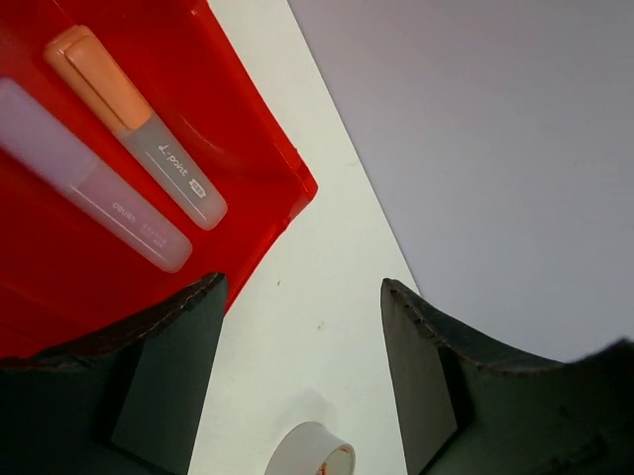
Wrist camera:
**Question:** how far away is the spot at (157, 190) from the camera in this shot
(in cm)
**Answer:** 21.2cm

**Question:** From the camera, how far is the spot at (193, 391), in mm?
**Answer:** 116mm

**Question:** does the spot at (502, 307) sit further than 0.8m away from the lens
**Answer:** nope

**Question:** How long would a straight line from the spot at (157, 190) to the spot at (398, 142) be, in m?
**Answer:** 0.205m

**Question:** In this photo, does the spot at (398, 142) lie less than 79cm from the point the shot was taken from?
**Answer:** yep

